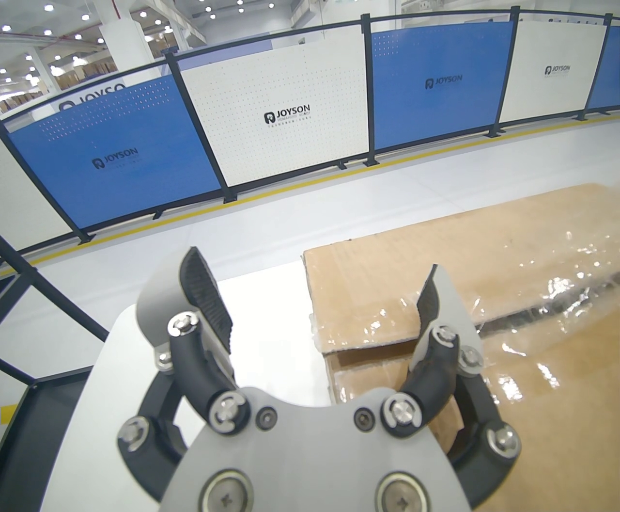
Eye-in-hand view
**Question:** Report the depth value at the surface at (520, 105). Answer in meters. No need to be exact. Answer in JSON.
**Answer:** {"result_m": 2.21}

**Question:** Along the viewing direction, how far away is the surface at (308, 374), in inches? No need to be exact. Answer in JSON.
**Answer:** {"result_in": 11}

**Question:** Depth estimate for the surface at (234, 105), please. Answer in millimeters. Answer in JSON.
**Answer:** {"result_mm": 1806}

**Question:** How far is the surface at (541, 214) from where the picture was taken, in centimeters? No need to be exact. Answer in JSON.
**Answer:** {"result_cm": 18}

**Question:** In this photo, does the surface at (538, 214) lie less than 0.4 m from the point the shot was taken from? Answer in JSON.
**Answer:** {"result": true}

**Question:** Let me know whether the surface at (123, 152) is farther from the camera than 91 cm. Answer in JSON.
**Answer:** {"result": true}

